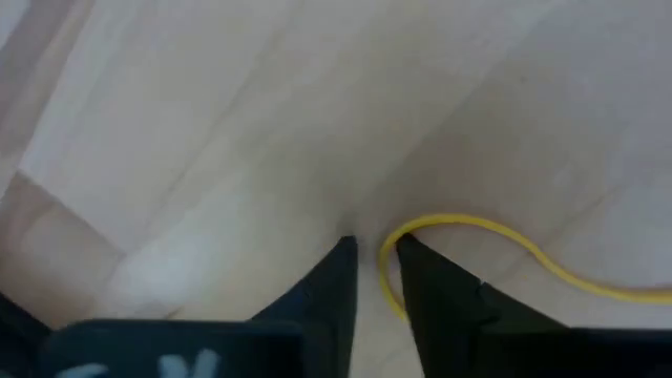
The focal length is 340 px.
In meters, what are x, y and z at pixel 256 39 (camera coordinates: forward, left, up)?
(0.081, 0.020, 0.037)

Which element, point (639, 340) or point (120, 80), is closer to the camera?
point (639, 340)

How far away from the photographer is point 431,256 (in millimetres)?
88

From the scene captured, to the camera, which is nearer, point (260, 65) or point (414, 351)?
point (260, 65)

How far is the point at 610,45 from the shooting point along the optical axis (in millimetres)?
73

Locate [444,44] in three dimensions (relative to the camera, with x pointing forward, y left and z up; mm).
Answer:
(77, -24, 34)

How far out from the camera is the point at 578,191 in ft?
0.276

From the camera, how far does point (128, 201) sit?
10.2 centimetres

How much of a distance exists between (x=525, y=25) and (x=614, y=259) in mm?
65

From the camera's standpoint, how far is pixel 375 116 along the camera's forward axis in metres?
0.084

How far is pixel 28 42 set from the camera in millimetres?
89

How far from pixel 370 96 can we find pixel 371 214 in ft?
0.103

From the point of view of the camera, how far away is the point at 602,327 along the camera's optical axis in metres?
0.096

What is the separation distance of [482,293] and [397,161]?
1.46 inches

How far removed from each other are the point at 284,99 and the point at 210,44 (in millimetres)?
22

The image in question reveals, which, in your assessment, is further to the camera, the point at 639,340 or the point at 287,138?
the point at 287,138

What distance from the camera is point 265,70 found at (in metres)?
0.084
